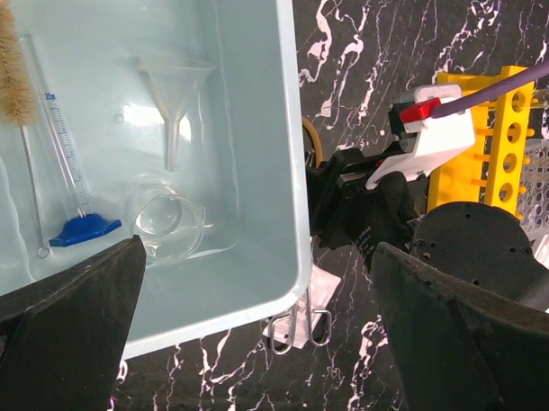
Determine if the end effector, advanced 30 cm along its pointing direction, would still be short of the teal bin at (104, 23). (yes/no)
No
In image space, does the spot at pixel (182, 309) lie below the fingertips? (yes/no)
Yes
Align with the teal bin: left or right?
Left
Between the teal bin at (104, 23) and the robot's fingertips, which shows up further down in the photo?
The robot's fingertips
